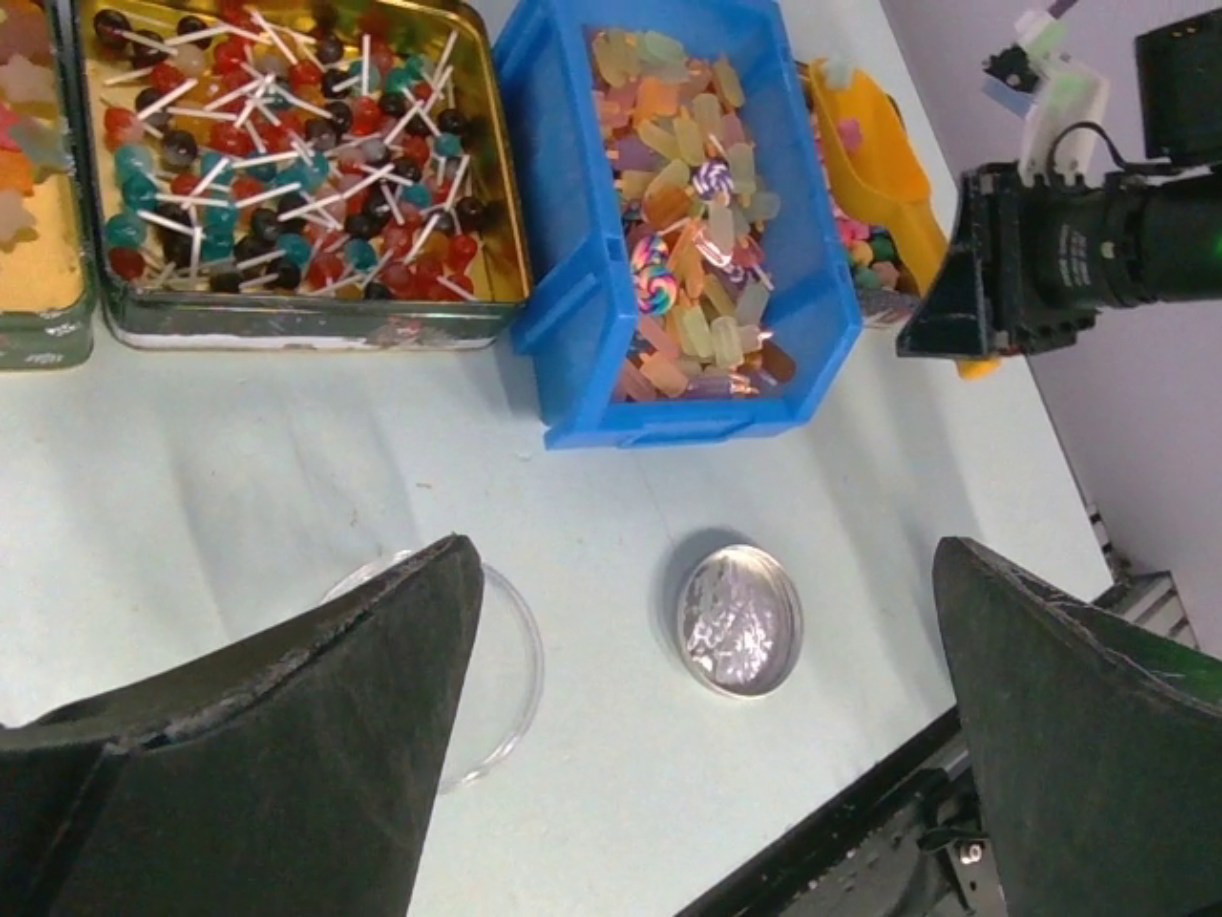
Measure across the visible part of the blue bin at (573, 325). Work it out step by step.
True span ≈ 16.3 cm
Edge pixels: (526, 227), (829, 208)
Span in pixels = √((829 - 526)² + (227 - 208)²) = 304 px
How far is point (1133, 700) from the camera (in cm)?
7.9
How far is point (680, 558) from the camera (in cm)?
46.9
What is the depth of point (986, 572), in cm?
12.2
